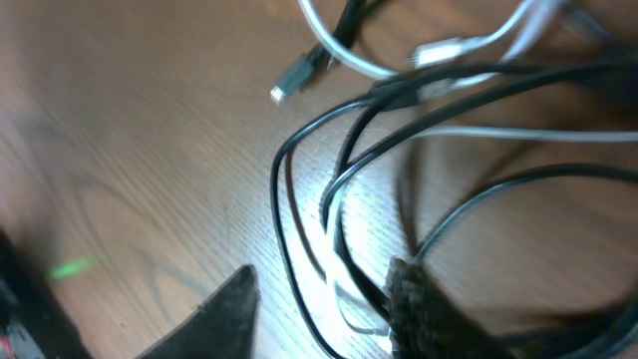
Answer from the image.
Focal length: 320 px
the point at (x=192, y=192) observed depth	23.2 cm
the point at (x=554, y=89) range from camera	13.0 cm
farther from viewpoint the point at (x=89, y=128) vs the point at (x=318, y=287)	The point at (x=89, y=128)
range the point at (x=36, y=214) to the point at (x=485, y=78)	43.5 cm
